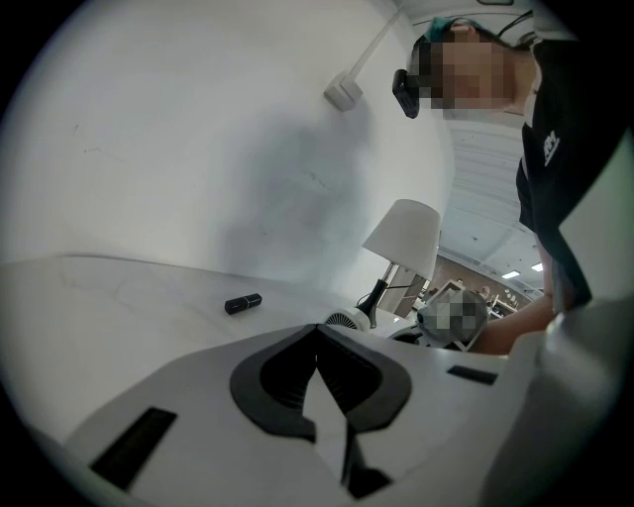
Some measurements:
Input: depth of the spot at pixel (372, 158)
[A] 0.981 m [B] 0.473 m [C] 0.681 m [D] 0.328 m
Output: B
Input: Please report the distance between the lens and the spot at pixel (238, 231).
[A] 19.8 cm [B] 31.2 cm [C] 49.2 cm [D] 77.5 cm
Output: B
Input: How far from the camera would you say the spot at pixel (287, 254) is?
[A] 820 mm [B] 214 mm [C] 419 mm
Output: C
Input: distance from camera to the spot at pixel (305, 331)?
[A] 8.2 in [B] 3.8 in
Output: B
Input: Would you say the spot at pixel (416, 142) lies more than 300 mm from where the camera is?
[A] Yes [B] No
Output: A
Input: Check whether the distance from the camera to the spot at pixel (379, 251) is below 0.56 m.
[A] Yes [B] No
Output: A
